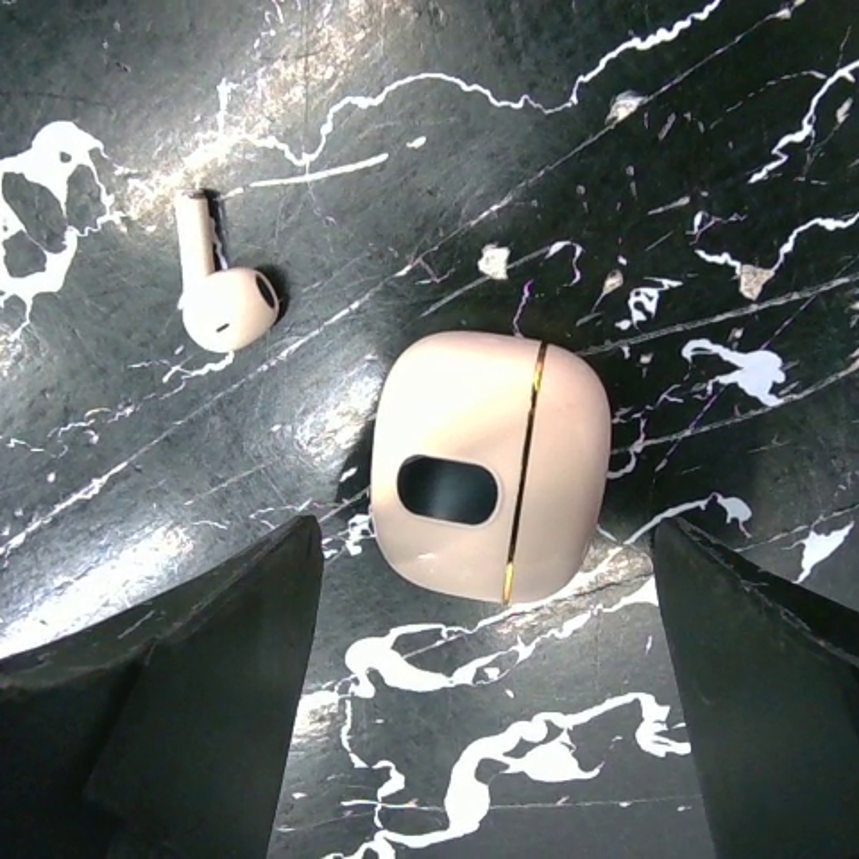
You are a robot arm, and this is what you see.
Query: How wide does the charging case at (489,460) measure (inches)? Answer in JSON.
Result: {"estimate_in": 1.7}
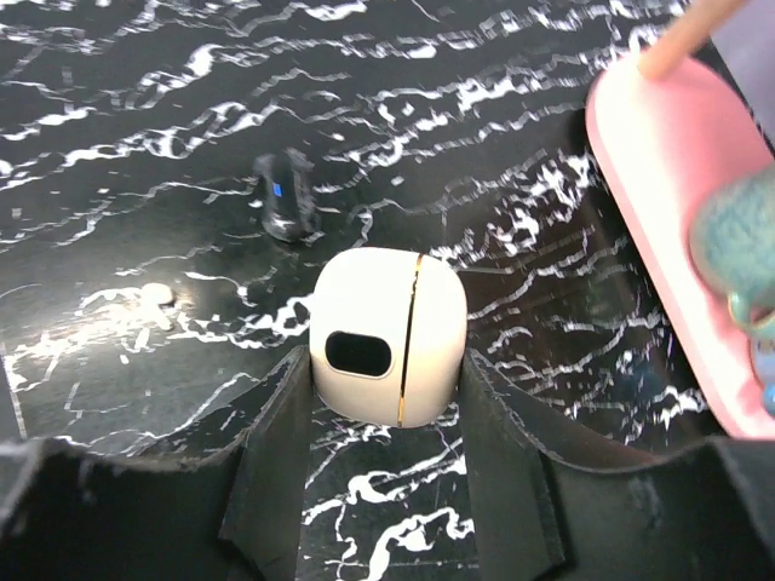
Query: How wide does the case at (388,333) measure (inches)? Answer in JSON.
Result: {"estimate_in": 1.7}
